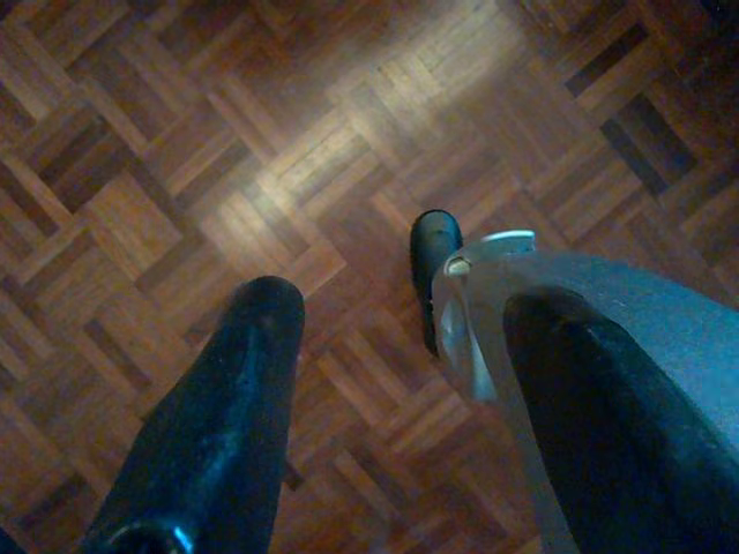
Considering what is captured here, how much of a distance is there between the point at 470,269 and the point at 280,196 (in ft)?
1.31

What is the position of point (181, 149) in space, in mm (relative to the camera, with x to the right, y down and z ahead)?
(-258, -173, 645)

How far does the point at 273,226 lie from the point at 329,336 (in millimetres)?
172

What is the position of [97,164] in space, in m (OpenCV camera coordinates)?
(-0.377, -0.154, 0.651)

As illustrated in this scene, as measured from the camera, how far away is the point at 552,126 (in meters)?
0.63

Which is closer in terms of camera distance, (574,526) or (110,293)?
(574,526)

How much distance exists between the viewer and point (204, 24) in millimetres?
631

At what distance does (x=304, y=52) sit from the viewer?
2.065ft

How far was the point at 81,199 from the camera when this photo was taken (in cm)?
65.6

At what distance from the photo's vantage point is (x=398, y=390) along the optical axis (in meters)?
0.67

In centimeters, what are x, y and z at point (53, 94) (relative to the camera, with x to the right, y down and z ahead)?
(-43.4, -24.9, 64.4)

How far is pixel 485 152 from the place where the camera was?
2.083ft

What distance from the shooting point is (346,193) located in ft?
2.11

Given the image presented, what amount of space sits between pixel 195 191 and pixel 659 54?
0.66 metres

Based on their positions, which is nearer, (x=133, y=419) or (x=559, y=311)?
(x=559, y=311)

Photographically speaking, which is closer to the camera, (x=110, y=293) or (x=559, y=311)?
(x=559, y=311)

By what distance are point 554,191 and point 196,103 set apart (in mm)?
502

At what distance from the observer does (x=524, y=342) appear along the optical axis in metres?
0.10

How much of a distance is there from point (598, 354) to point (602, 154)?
2.153 feet

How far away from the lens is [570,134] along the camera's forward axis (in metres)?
0.63

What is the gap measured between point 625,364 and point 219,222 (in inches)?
25.22
